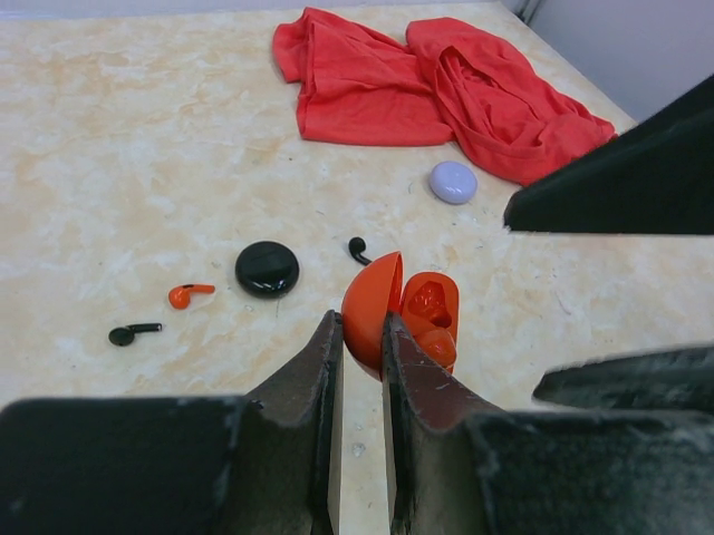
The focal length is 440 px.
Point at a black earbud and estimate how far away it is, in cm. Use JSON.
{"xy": [123, 334], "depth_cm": 29.0}
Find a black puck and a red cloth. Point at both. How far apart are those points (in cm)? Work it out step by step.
Black puck: pixel (266, 266), depth ~ 33.2 cm
Red cloth: pixel (462, 84), depth ~ 50.2 cm
Difference in the image plane ~ 28.4 cm
Depth difference = 50.2 - 33.2 = 17.0 cm
Total distance = sqrt(difference in the image plane**2 + depth difference**2) = sqrt(28.4**2 + 17.0**2) = 33.1 cm
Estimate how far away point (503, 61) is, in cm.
53.4
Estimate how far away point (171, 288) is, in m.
0.33
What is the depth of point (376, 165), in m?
0.45
